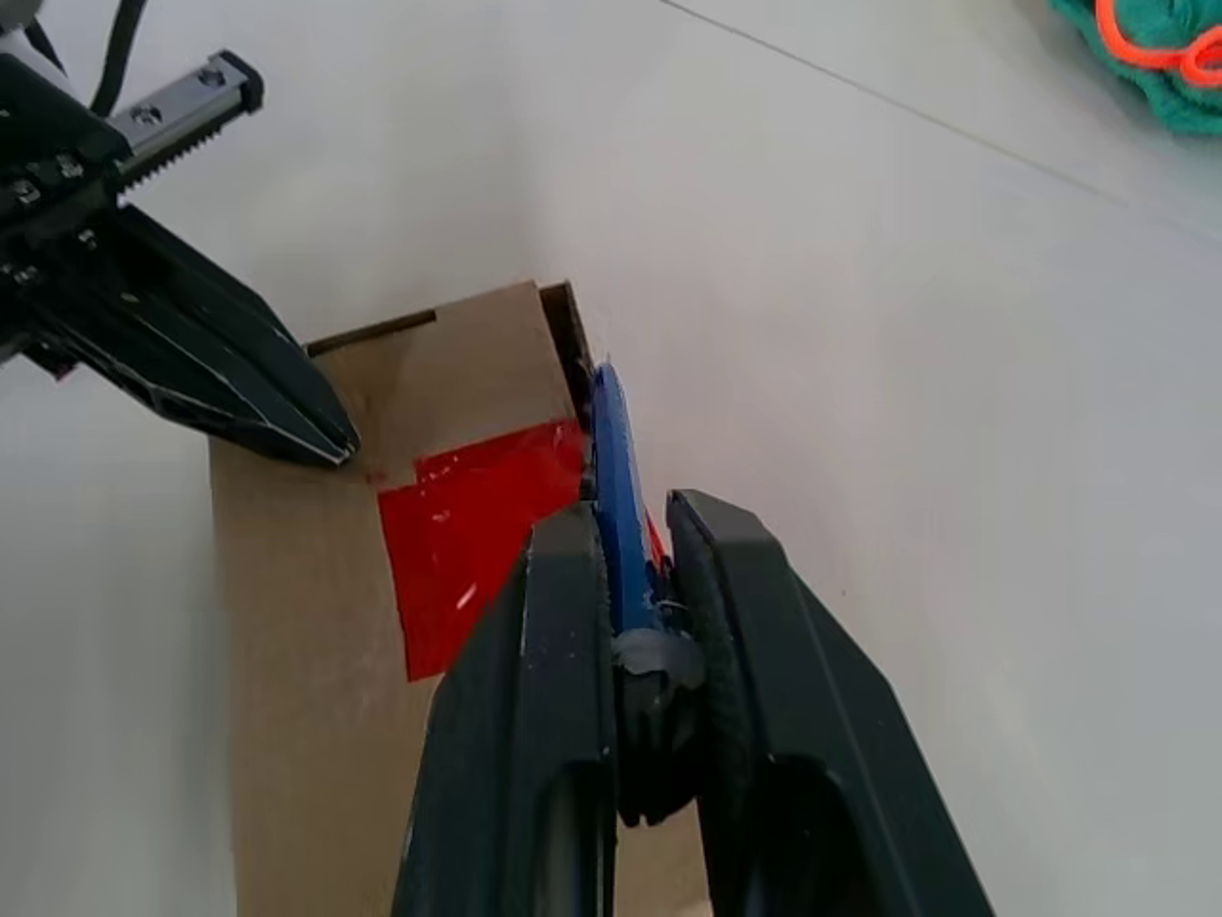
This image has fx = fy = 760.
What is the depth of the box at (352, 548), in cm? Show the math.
True size ≈ 12.6 cm
Edges: (233, 847), (449, 306)
Apparent size = sqrt((449 - 233)^2 + (847 - 306)^2) = 583 px
Depth = focal length * true size / apparent size = 760 * 12.6 / 583 = 16.4 cm
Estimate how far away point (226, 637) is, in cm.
15.9
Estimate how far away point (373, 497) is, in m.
0.168
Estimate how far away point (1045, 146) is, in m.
0.284
